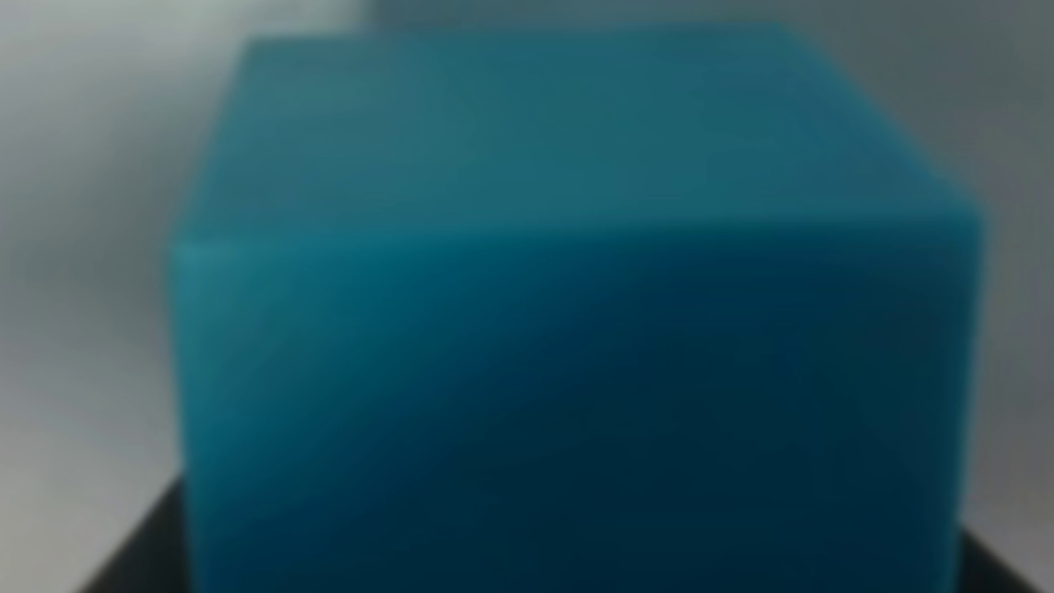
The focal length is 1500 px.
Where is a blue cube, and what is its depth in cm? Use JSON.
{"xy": [575, 330], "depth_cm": 8.2}
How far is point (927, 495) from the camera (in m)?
0.087
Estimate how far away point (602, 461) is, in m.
0.085
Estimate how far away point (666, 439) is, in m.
0.084
